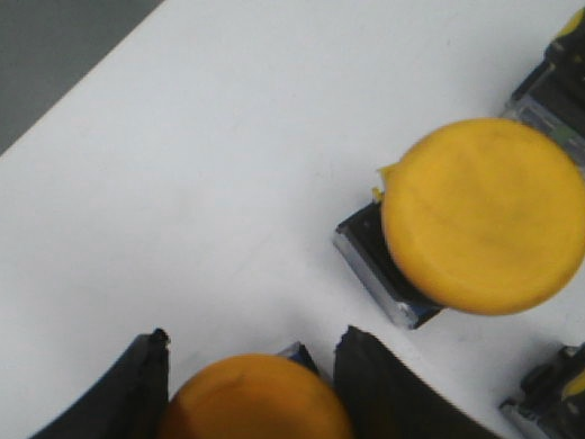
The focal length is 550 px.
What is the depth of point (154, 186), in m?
0.18
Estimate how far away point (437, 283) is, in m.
0.10
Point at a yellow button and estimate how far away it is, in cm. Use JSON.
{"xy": [484, 215], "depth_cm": 10.2}
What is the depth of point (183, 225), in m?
0.18
